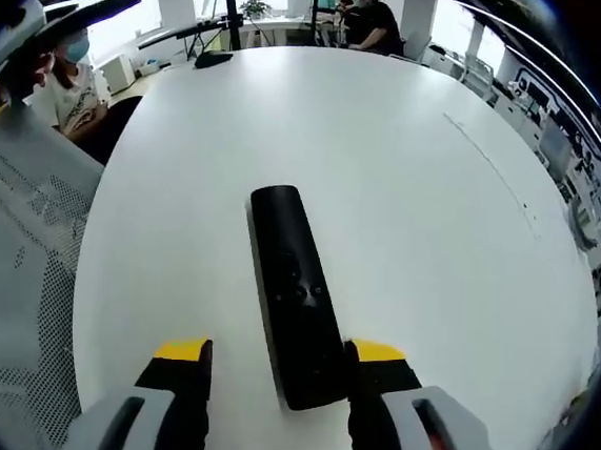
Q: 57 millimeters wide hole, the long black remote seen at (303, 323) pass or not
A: Yes
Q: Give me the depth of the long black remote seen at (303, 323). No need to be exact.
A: 116 millimeters
